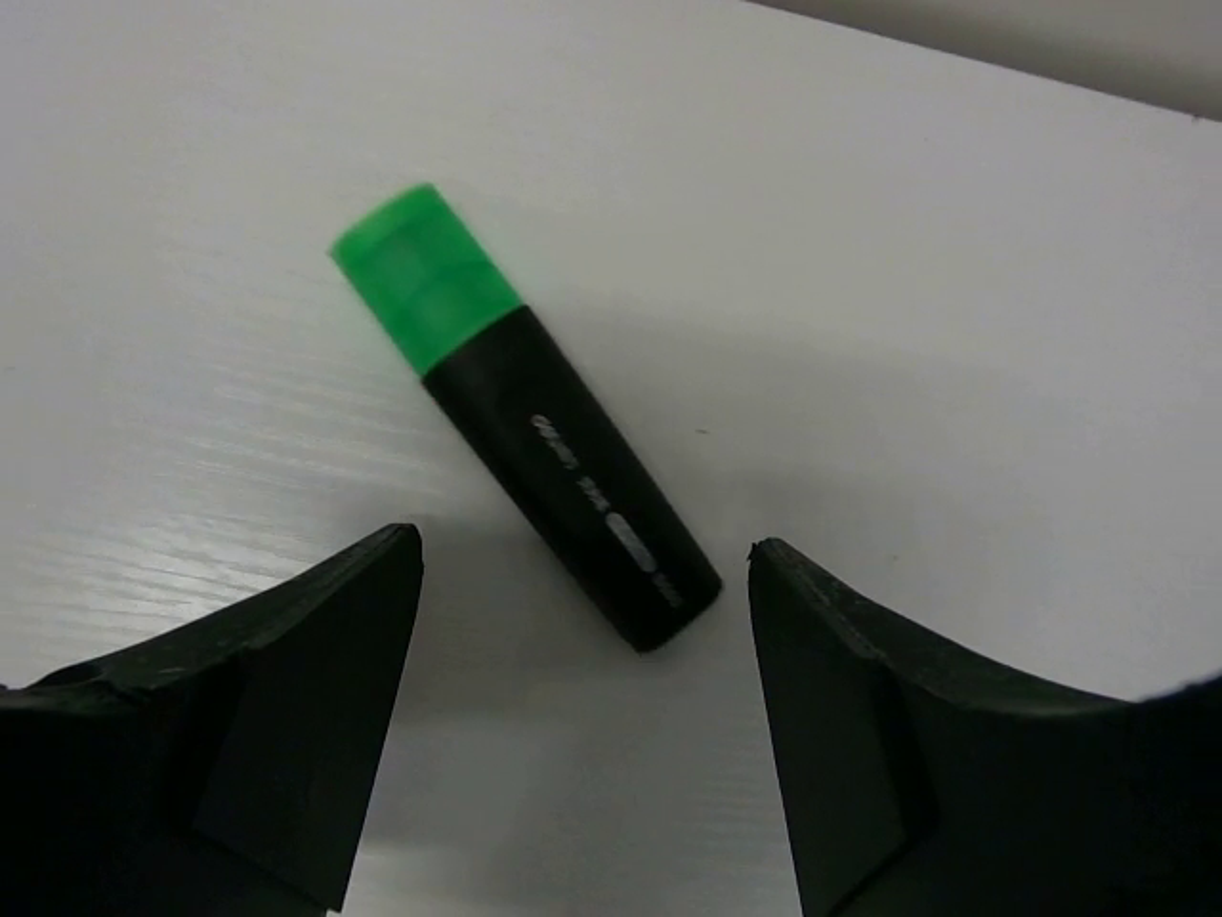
Prompt: Not the length, the width: how wide is the green cap (mm)? Format: JSON
Response: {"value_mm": 26}

Prompt: Say the depth of the green cap. Measure in mm. Format: JSON
Response: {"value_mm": 151}

